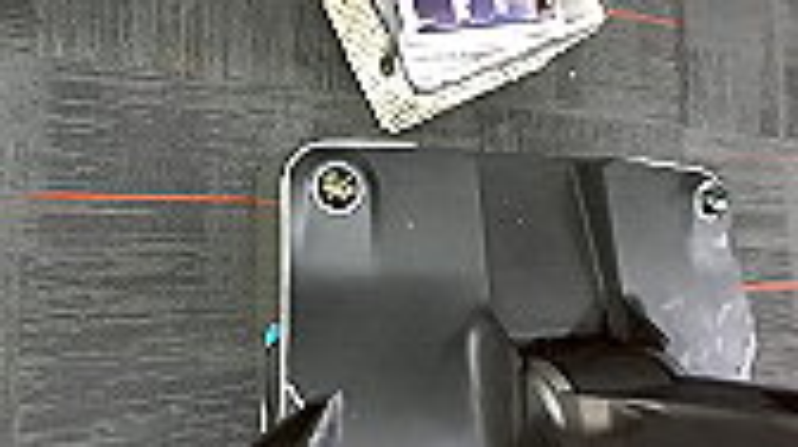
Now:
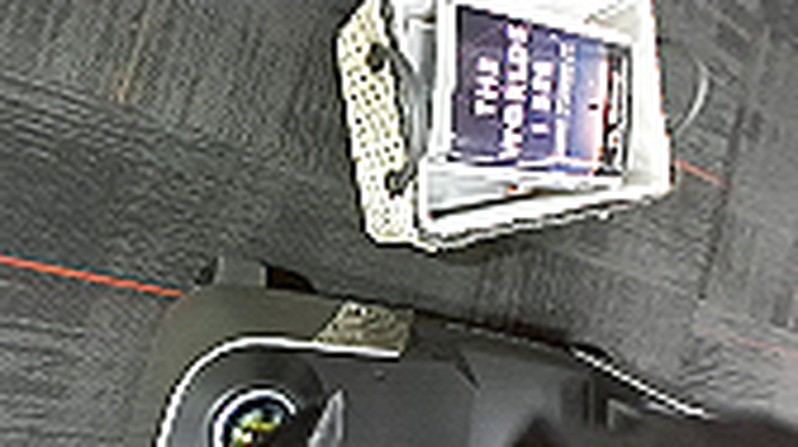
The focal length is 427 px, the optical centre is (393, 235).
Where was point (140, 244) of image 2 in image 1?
[223, 169]
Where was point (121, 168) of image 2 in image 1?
[194, 118]
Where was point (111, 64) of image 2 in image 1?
[168, 47]
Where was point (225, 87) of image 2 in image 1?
[248, 44]
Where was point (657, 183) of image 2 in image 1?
[592, 16]
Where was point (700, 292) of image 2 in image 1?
[683, 121]
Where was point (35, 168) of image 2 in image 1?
[140, 131]
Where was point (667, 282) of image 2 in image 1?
[648, 119]
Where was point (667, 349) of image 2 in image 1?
hidden
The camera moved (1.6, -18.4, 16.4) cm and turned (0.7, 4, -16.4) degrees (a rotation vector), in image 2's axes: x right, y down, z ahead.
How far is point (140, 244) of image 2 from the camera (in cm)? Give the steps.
Same point in image 1: (223, 169)
Lens distortion: small
Corrected for the turn = (223, 169) rotated by (-0.7, -4, 16.4) degrees = (214, 122)
Parallax in y = 122 - 244 = -122 px
Pixels from centre = 122 - 235 = -113 px
Depth = (focal length × move down - pixels from centre × move ahead) / parallax = (427 × (-18.4) - (-113) × 16.4) / (-122) = (-7856.8 - (-1853.2)) / (-122) = -6003.6 / (-122) = 49.2 cm
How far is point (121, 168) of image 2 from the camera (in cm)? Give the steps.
Same point in image 1: (194, 118)
Lens distortion: small
Corrected for the turn = (194, 118) rotated by (-0.7, -4, 16.4) degrees = (200, 63)
Parallax in y = 63 - 168 = -105 px
Pixels from centre = 63 - 235 = -172 px
Depth = (focal length × move down - pixels from centre × move ahead) / parallax = (427 × (-18.4) - (-172) × 16.4) / (-105) = (-7856.8 - (-2820.8)) / (-105) = -5036 / (-105) = 48.0 cm
